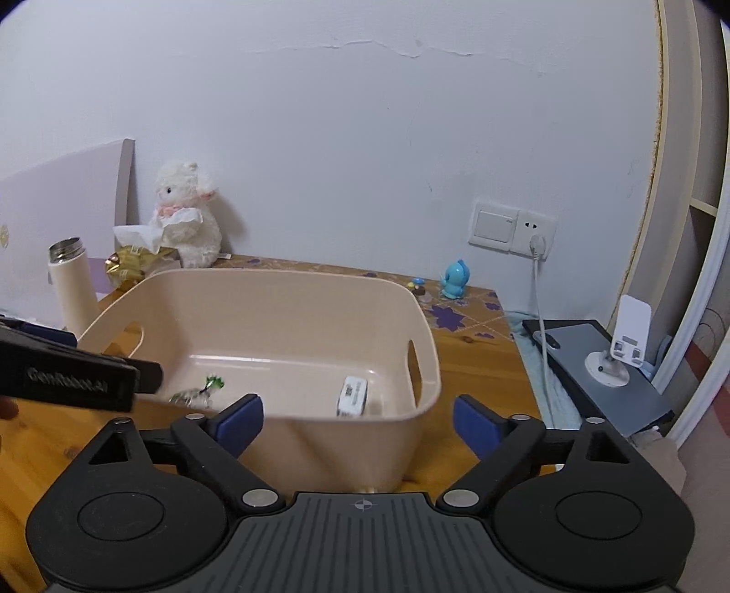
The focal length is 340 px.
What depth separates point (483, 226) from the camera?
2.002 ft

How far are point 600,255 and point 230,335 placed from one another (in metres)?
0.717

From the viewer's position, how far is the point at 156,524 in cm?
4.3

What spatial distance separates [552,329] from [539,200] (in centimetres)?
25.5

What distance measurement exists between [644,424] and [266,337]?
59.0 cm

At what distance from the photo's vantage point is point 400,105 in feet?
1.720

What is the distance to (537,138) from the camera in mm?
508

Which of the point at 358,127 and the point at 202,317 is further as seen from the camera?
the point at 358,127

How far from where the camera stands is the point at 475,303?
0.604 metres

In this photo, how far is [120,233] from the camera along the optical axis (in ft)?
1.695

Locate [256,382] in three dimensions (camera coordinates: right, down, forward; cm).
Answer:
(-12.0, 7.3, 37.2)

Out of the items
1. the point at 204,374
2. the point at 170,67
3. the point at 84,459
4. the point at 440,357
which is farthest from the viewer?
the point at 170,67

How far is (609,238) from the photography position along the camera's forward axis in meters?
0.569

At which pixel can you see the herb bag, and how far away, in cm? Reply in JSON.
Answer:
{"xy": [196, 395], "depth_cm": 34.0}

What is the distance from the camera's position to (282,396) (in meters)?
0.358

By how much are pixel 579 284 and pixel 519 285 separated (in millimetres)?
145

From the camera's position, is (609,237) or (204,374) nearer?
(204,374)

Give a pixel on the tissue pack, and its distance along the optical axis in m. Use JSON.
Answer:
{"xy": [138, 264], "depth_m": 0.520}

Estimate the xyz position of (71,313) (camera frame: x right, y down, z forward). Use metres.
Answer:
(-0.413, -0.008, 0.353)
